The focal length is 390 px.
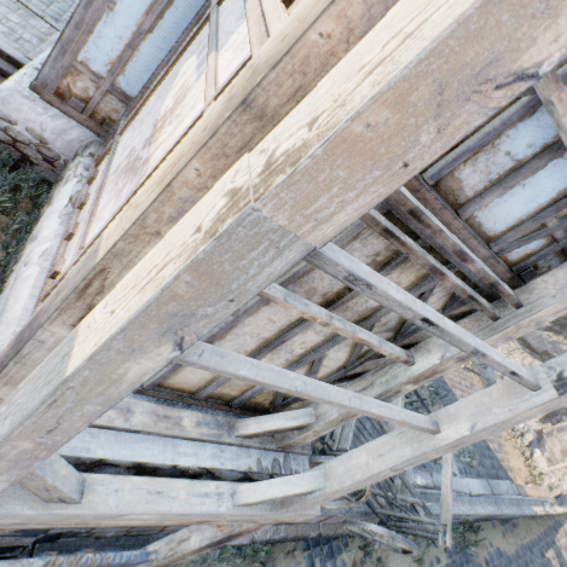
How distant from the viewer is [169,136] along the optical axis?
2808mm

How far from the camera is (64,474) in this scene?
2765mm

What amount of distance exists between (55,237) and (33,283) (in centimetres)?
59

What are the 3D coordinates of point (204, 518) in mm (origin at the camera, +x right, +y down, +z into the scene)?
(-658, 2020, 3680)

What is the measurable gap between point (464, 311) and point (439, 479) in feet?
20.7

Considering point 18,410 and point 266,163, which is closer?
point 266,163

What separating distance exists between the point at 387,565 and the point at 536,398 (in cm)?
749

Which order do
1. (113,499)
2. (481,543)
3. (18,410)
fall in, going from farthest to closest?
(481,543), (113,499), (18,410)

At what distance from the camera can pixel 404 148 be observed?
2.97 feet

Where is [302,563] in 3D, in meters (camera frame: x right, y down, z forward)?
(0.40, 4.98, 7.48)

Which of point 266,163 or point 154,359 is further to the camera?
point 154,359

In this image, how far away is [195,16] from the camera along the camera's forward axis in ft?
13.3

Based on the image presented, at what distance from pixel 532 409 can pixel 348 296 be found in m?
1.53

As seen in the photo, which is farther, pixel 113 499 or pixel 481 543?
pixel 481 543

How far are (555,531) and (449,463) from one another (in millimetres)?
9731

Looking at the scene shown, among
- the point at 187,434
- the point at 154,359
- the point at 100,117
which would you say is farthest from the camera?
the point at 100,117

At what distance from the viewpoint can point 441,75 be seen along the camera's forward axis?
77cm

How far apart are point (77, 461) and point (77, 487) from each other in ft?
1.00

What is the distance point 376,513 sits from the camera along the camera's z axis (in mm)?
5962

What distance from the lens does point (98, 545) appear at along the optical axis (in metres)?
5.87

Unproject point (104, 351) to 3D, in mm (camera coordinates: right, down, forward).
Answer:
(-619, 227, 1456)

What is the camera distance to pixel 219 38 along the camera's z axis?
9.72ft

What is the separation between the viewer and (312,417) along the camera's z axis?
4201 mm
